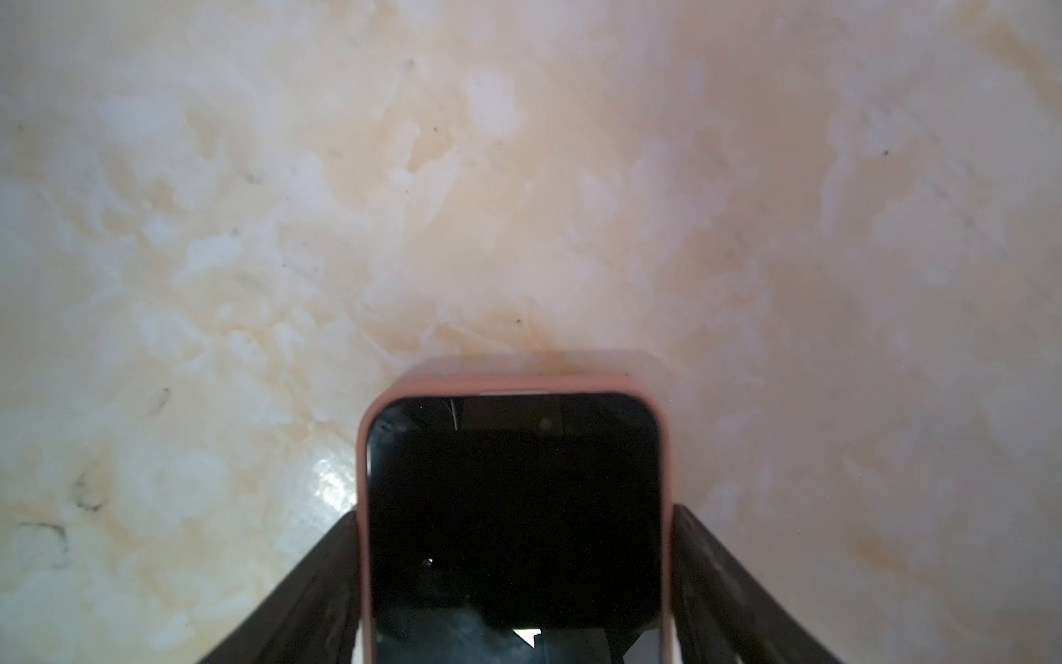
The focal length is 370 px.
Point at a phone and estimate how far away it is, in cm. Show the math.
Location: (514, 496)
Edges: (358, 519), (670, 519)
Span in pixels = 670 - 358 = 312 px
Real span ≈ 7.1 cm
Depth = focal length · real span / span in pixels = 370 · 7.1 / 312 = 8.4 cm
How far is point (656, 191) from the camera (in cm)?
9.8
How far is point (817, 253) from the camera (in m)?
0.101
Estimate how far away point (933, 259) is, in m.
0.102
